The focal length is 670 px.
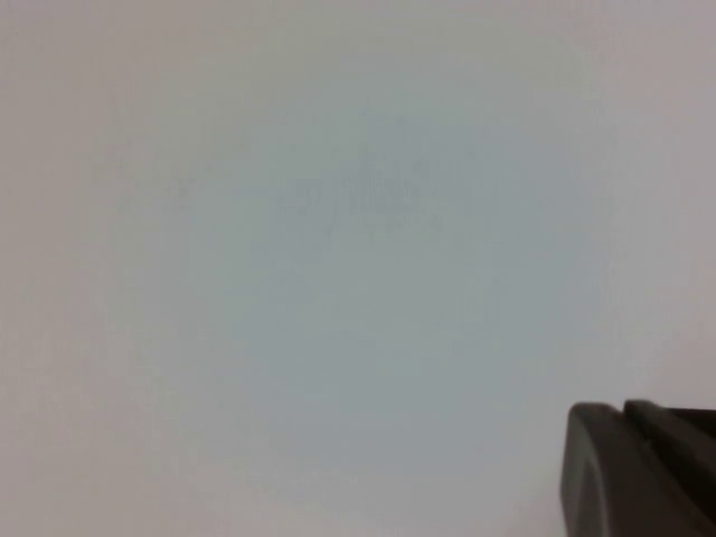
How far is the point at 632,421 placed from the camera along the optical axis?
10.3 centimetres

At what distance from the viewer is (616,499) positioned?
8.1cm

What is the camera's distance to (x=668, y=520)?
0.238 feet

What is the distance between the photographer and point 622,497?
80mm

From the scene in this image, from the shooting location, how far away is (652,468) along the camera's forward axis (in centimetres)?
8.6

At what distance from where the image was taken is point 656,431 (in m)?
0.10

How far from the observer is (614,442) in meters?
0.09

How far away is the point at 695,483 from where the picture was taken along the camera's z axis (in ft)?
0.28

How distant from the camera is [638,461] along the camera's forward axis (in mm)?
87
